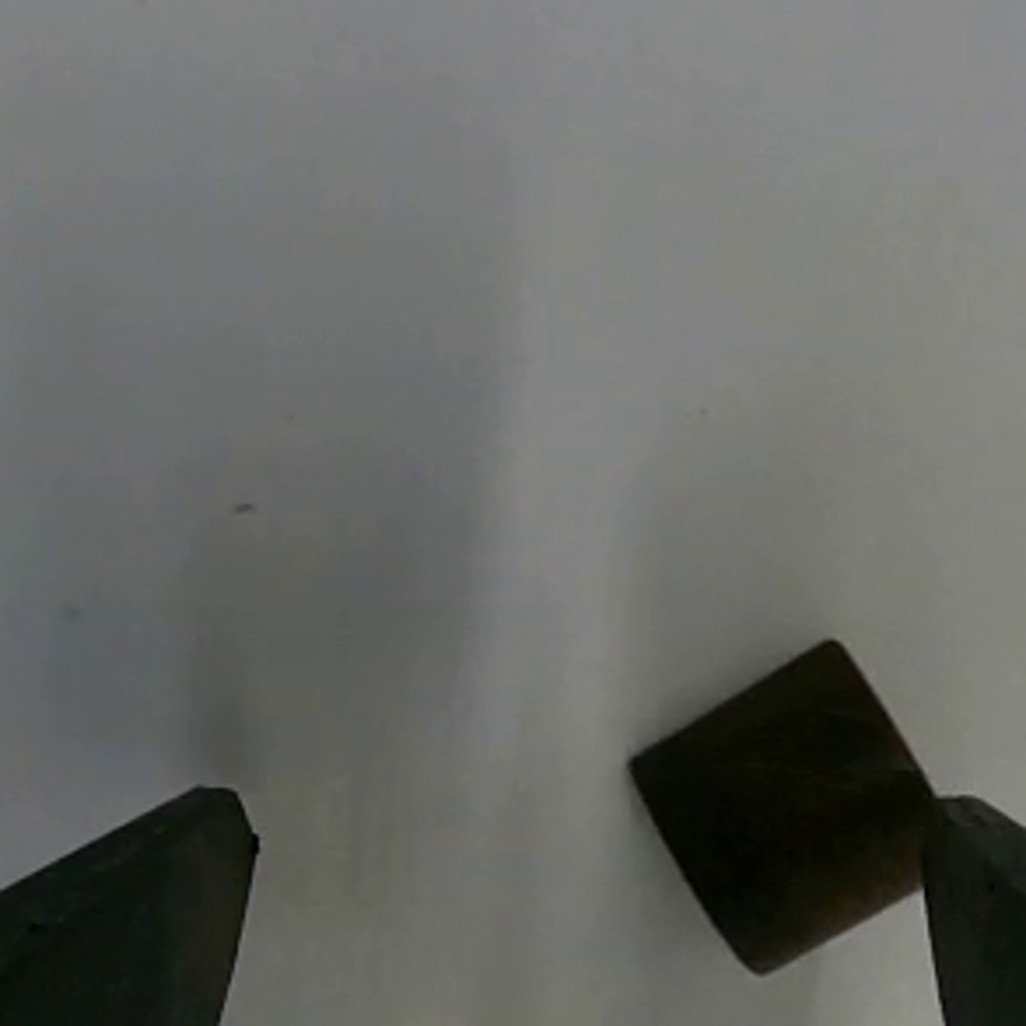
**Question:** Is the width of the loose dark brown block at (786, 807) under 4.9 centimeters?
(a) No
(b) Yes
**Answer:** b

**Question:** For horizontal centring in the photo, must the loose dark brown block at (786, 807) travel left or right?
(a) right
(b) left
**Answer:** b

